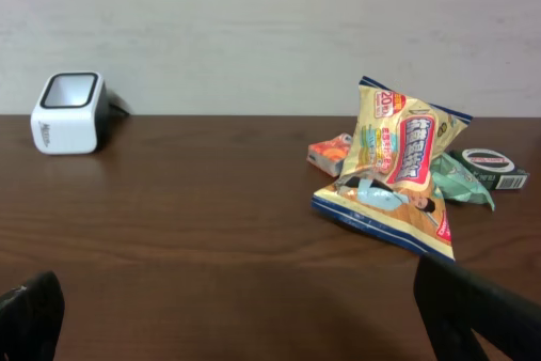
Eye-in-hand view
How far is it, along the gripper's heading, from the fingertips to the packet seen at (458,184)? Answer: 10.5 inches
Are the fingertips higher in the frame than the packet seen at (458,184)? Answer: No
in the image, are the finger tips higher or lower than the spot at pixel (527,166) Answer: Lower
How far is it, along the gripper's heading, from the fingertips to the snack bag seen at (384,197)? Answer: 8.4 inches
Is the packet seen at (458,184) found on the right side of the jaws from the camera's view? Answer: Yes
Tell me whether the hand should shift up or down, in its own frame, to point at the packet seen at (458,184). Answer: Down
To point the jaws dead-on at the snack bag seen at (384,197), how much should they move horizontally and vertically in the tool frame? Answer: 5.7 inches right and 3.5 inches down
